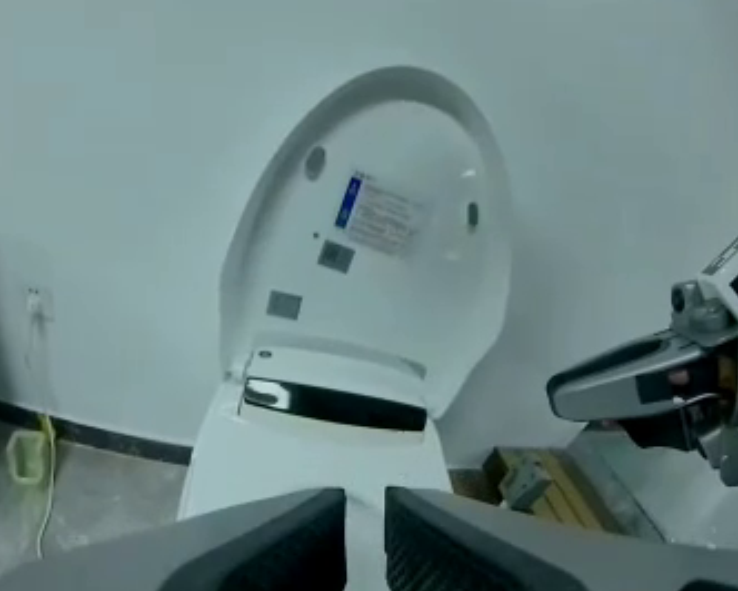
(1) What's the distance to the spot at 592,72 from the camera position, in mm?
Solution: 537 millimeters
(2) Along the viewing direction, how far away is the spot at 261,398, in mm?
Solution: 475 millimeters
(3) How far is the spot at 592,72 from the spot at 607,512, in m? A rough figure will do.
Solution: 1.22 meters
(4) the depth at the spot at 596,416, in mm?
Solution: 182 millimeters
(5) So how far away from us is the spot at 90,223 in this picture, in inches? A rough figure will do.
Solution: 20 inches
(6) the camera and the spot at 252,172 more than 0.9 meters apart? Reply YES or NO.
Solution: NO
